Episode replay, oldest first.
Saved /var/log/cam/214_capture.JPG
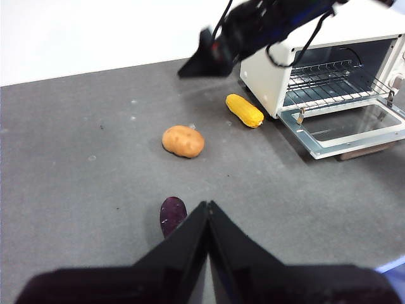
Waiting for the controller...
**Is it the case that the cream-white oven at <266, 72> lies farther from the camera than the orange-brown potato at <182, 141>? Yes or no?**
Yes

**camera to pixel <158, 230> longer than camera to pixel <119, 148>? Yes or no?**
No

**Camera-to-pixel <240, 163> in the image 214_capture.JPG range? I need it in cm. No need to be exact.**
59 cm

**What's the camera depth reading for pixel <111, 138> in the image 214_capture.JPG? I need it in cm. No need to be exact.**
64 cm

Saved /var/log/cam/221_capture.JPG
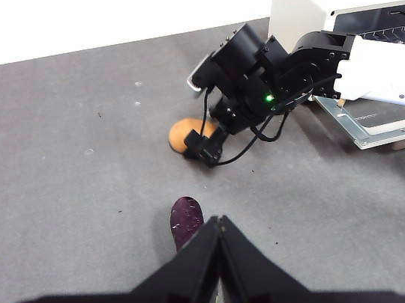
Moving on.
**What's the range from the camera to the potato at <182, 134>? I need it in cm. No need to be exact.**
57 cm

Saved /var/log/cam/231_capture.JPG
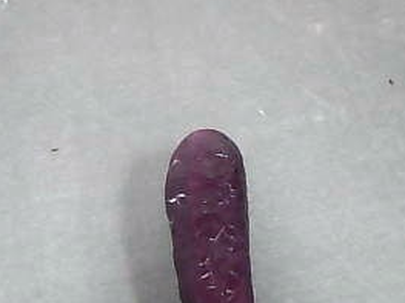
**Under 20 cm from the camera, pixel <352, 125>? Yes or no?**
No

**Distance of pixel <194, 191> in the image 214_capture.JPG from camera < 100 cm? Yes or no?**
Yes

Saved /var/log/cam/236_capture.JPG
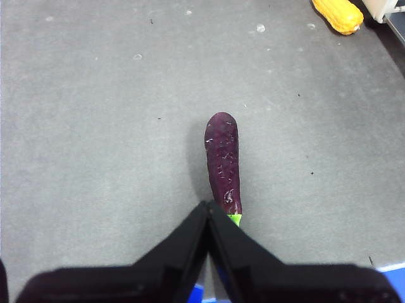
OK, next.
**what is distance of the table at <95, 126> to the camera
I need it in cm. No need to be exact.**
43 cm

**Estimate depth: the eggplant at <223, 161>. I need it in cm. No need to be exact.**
34 cm

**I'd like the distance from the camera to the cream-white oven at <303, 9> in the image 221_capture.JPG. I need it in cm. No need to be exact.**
58 cm

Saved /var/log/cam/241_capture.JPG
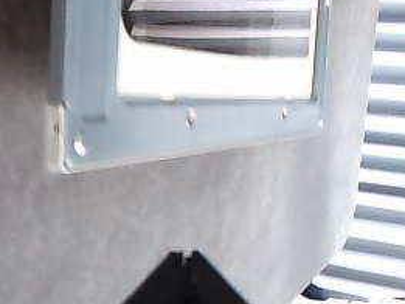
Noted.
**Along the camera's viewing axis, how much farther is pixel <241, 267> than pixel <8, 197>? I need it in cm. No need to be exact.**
24 cm

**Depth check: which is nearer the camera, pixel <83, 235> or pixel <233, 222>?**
Pixel <83, 235>

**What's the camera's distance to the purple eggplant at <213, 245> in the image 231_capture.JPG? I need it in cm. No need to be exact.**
34 cm

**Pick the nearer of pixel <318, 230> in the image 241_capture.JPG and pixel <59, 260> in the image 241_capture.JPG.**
Pixel <59, 260> in the image 241_capture.JPG

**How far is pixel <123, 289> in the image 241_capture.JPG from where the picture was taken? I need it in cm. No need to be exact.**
34 cm

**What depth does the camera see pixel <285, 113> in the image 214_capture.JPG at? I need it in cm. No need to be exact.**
64 cm

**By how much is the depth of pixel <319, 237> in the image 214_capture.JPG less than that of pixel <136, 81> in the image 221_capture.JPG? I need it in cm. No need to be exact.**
27 cm

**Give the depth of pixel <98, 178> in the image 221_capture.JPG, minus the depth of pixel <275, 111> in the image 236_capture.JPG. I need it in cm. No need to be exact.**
13 cm

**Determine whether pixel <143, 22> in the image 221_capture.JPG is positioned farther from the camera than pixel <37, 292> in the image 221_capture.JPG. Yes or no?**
Yes

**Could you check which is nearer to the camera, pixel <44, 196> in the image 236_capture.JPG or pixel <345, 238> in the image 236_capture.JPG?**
Pixel <345, 238> in the image 236_capture.JPG

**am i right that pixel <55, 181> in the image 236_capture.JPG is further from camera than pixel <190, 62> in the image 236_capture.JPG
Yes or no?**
No

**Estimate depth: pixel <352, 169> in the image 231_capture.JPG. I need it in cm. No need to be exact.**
41 cm

